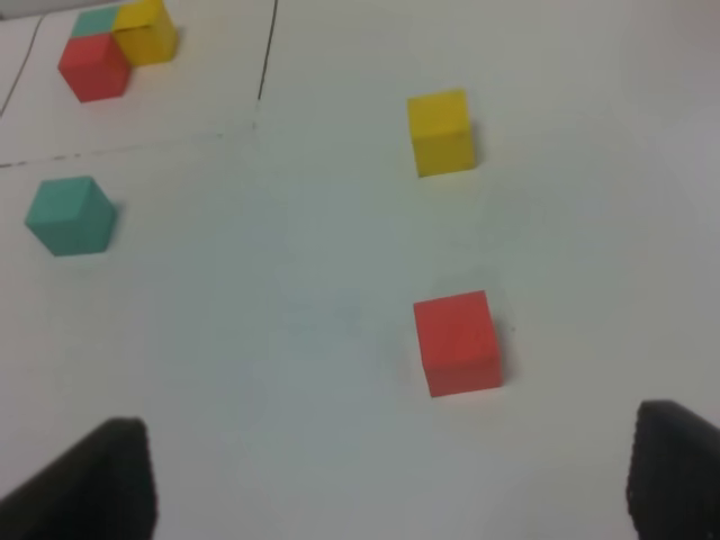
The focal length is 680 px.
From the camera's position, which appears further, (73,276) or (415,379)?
(73,276)

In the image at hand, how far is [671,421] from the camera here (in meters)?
0.106

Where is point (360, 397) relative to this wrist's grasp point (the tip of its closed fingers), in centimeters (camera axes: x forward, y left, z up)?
(27.2, 0.4, -4.3)

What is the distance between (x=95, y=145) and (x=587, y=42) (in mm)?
408

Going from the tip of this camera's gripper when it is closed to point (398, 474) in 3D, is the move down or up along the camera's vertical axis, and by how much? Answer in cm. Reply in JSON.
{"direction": "down", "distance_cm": 7.7}

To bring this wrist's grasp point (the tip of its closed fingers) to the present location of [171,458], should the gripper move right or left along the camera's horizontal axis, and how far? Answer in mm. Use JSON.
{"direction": "left", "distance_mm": 109}

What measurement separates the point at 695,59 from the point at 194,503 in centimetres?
47.2

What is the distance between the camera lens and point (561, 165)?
478 millimetres

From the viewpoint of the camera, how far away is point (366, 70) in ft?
1.887

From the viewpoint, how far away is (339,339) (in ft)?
1.371

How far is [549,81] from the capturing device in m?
0.533

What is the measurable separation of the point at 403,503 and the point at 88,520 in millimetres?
277

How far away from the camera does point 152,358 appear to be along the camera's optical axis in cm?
42.9

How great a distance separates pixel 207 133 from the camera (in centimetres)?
55.5

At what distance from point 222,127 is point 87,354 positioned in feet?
0.707

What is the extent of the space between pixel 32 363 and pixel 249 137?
0.229 metres

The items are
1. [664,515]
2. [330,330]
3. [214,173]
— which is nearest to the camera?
[664,515]

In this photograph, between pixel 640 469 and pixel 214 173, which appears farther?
pixel 214 173

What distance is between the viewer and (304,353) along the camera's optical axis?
0.415m

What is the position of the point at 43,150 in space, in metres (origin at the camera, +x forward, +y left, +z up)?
(0.571, 0.263, 0.100)

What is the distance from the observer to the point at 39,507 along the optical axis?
87 mm

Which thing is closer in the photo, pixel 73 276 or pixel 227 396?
pixel 227 396

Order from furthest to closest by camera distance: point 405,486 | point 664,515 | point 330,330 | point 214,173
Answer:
1. point 214,173
2. point 330,330
3. point 405,486
4. point 664,515

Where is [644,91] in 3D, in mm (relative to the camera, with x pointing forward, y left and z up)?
(510, -208, 132)

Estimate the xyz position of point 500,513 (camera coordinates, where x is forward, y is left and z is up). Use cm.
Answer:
(34.3, -6.8, -12.0)

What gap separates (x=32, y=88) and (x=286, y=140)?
265 mm

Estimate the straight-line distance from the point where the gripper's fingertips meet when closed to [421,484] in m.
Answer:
0.252
